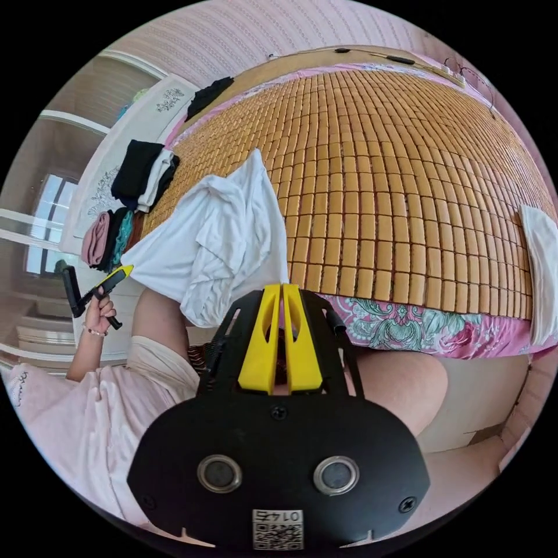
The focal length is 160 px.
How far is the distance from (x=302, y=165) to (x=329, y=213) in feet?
0.426

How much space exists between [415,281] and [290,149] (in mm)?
358

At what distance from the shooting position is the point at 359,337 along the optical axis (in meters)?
0.225

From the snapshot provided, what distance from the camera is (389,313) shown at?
18.9cm

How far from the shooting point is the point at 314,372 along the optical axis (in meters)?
0.061

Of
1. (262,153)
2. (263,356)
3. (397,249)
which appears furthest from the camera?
(262,153)

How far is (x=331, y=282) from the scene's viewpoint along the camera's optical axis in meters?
0.225

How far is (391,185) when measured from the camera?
19.1cm

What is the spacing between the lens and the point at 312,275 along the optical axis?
0.239m

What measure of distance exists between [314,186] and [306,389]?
298mm

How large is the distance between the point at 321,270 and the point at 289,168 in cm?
22.6

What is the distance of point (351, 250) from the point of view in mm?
215

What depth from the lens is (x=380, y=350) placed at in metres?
0.223

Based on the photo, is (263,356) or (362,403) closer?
(362,403)

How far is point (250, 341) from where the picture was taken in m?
0.074

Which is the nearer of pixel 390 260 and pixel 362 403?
pixel 362 403

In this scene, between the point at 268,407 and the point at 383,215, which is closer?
the point at 268,407

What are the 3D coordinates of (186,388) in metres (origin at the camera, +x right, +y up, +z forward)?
(-0.198, -0.225, 0.279)

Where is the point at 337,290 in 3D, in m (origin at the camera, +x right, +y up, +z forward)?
(0.085, -0.007, 0.222)

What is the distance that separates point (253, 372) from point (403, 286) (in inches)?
8.44

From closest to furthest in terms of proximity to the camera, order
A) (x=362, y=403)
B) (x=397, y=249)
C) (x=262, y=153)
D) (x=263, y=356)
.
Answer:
(x=362, y=403) → (x=263, y=356) → (x=397, y=249) → (x=262, y=153)

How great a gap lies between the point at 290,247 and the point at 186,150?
2.791ft

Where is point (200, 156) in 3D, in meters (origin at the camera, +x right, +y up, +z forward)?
(-0.308, 0.510, 0.479)
